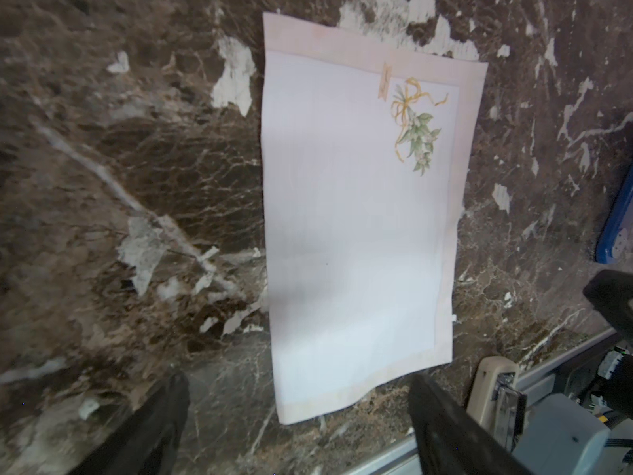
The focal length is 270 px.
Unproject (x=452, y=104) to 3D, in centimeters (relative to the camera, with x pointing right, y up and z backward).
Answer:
(7.2, 6.6, -14.7)

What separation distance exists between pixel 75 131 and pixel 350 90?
0.103 meters

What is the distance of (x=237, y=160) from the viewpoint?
0.102m

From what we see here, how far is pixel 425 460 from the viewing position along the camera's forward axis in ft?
0.283

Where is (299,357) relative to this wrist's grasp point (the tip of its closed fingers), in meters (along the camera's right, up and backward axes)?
(-0.001, -0.006, -0.042)

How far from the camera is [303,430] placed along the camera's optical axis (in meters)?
0.148

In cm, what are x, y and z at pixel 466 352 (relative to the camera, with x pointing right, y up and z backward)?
(11.2, -8.1, -21.0)

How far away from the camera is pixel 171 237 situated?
0.314ft

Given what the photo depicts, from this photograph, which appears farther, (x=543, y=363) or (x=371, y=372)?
(x=543, y=363)

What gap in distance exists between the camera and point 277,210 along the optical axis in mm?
113

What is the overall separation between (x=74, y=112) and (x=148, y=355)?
83 mm

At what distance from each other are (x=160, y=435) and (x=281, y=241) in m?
0.074

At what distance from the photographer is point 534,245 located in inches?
8.81

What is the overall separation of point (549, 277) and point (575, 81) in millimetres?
144

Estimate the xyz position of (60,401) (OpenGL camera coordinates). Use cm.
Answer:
(-9.2, -5.5, -8.9)

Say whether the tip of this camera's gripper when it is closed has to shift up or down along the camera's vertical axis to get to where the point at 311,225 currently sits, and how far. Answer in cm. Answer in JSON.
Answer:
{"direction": "up", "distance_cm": 5.6}

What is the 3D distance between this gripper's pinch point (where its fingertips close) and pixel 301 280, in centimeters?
4.6

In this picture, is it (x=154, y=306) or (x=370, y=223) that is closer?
(x=154, y=306)

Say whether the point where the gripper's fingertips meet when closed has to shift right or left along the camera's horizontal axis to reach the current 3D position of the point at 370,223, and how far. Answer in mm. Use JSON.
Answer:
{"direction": "right", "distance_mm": 35}

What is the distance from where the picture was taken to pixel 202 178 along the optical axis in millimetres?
97

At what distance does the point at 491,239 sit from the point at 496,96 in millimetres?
86

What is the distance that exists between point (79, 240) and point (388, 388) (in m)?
0.180

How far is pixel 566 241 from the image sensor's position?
248mm

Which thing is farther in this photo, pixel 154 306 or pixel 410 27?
pixel 410 27

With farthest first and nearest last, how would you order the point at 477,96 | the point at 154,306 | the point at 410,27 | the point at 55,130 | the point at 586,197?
the point at 586,197, the point at 477,96, the point at 410,27, the point at 154,306, the point at 55,130

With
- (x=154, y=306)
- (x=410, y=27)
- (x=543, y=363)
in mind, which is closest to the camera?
(x=154, y=306)

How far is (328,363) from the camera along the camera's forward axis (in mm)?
145
